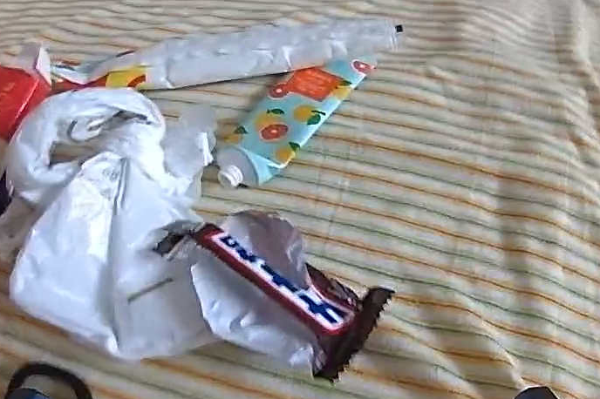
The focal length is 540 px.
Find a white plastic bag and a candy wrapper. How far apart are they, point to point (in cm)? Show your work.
White plastic bag: at (98, 171), depth: about 20.1 cm
Candy wrapper: at (262, 300), depth: about 18.6 cm
Offset in the image plane: about 8.1 cm
Depth offset = 20.1 - 18.6 = 1.5 cm
Distance = sqrt(offset in the image plane^2 + depth offset^2) = sqrt(8.1^2 + 1.5^2) = 8.2 cm
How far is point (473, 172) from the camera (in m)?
0.23
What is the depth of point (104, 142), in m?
0.21
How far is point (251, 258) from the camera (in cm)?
19.0
